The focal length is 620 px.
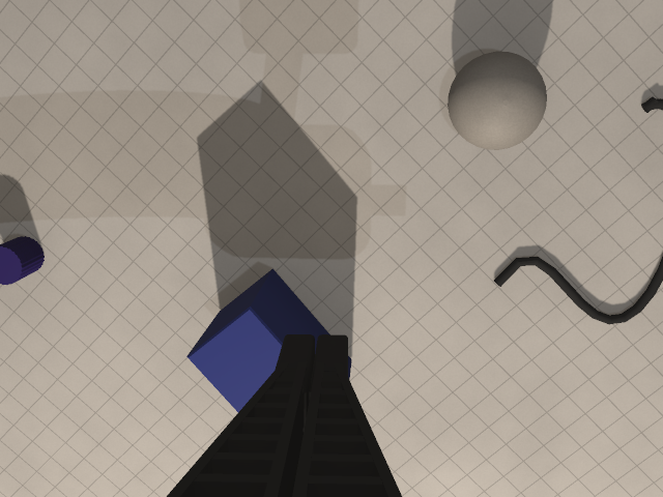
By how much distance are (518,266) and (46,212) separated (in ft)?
0.758

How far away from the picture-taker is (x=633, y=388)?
1.008 feet

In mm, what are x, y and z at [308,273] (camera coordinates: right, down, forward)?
(-11, 12, 305)

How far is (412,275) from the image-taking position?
302mm

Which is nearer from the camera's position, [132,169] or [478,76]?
[478,76]

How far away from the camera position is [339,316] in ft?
1.016

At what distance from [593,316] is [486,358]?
0.054 meters

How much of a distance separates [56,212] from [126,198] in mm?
37

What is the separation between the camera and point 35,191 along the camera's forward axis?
306 millimetres

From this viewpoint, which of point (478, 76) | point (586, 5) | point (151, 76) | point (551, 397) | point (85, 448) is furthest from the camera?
point (85, 448)

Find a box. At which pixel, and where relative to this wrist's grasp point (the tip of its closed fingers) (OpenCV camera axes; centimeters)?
(252, 338), offset (-2.8, 0.8, 8.7)

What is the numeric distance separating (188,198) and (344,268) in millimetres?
83

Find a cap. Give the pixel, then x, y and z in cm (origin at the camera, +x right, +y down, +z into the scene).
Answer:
(20, 259), at (-14.7, 0.5, 29.4)

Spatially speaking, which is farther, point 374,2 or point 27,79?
point 27,79

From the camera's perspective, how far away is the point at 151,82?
288 mm

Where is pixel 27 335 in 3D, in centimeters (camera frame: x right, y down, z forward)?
(-15.9, 4.6, 32.6)

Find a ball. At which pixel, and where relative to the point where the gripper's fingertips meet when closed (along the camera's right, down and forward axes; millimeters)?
(497, 100), offset (68, -86, 72)

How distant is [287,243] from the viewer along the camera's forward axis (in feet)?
0.992

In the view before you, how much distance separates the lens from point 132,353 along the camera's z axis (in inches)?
12.76

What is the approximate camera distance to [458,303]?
0.995 feet
